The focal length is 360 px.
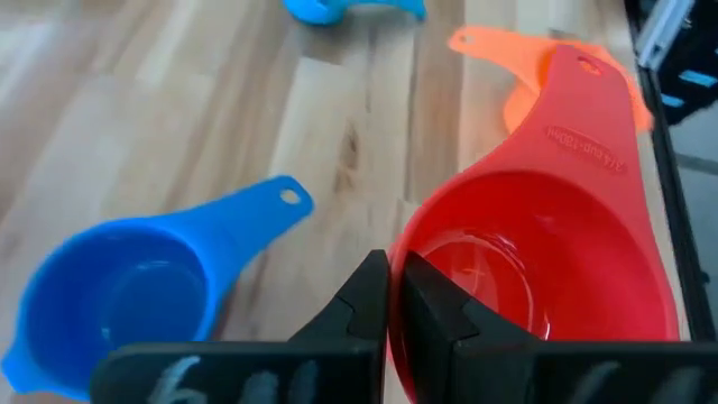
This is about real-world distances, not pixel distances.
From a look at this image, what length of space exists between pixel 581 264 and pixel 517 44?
8.03 inches

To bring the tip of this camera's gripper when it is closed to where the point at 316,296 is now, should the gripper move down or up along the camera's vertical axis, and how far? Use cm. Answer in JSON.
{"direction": "down", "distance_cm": 3.6}

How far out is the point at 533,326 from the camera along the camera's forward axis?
126 mm

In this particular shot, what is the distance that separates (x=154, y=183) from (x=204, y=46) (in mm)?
115

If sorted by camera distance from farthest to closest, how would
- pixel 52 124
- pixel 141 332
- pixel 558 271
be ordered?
pixel 52 124
pixel 141 332
pixel 558 271

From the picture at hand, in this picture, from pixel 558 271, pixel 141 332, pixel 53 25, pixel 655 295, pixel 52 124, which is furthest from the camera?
pixel 53 25

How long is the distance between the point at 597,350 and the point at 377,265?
0.201 ft

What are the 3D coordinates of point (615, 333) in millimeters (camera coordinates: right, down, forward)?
(76, 39, 108)

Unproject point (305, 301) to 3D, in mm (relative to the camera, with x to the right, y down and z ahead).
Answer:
(-33, 57, 217)

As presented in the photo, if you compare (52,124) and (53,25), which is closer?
(52,124)

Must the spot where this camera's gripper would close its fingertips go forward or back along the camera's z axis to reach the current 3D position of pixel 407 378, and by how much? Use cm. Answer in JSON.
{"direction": "back", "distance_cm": 2.4}

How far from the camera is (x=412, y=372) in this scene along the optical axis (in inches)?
3.30

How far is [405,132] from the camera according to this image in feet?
0.906

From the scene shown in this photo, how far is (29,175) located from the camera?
0.211m

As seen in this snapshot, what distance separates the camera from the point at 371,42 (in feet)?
0.998

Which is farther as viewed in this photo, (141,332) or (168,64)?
(168,64)

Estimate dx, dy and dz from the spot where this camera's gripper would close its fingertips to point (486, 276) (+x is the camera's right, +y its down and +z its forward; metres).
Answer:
(0.034, 0.006, 0.020)

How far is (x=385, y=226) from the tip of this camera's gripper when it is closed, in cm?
13.6

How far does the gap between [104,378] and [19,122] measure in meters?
0.271

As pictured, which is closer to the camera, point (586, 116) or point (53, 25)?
point (586, 116)

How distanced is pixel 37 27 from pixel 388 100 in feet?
0.820

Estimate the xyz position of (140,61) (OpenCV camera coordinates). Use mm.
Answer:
(-156, -102, 254)

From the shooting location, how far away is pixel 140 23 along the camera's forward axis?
10.47 inches

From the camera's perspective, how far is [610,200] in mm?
105

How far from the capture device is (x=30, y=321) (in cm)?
14.9

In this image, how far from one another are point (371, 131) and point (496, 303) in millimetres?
173

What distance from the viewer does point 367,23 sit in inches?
12.26
